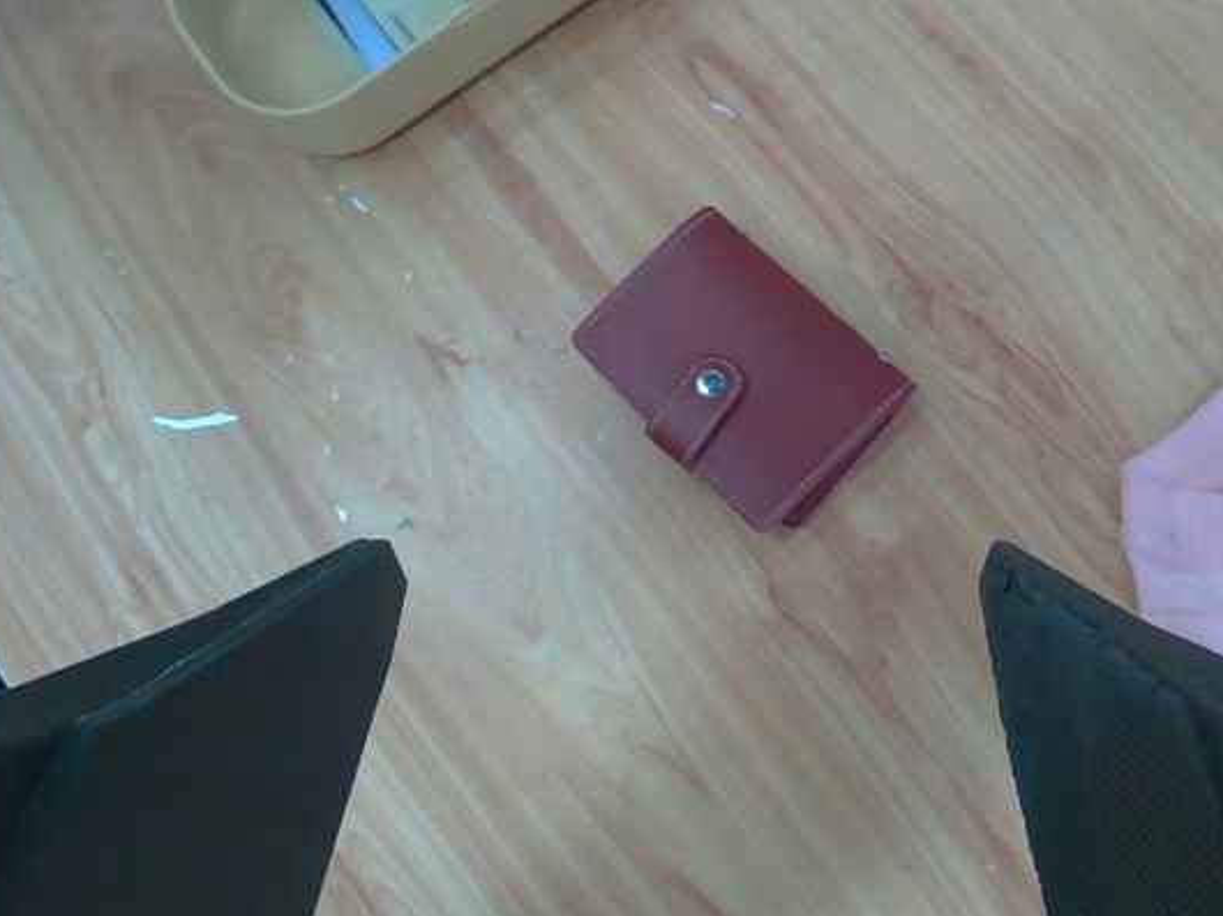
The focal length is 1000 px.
Measured across, the card holder @ column 764, row 393 comes to 10.7 centimetres.
The card holder @ column 764, row 393 appears at a camera distance of 36.0 centimetres.
